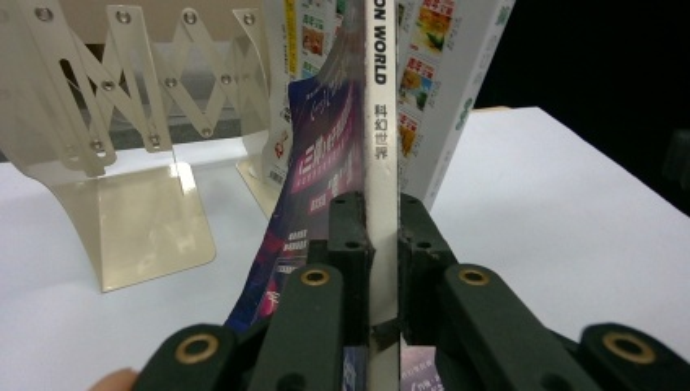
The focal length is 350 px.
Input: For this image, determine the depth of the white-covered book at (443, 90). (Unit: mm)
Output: 209 mm.
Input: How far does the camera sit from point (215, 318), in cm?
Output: 25.8 cm.
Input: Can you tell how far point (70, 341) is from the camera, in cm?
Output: 23.3 cm.
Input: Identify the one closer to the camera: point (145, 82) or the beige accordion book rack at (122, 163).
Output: Point (145, 82).
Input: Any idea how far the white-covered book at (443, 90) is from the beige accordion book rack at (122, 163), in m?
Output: 0.325 m.
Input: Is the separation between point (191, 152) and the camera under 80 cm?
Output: Yes.
